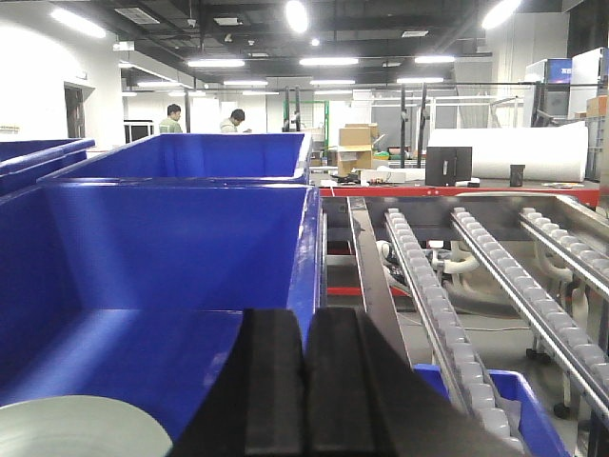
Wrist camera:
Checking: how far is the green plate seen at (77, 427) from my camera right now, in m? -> 0.378
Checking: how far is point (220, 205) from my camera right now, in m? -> 0.591
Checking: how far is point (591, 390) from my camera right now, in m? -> 0.498
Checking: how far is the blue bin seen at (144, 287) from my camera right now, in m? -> 0.622
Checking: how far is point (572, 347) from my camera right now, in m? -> 0.557
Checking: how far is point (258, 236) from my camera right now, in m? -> 0.601
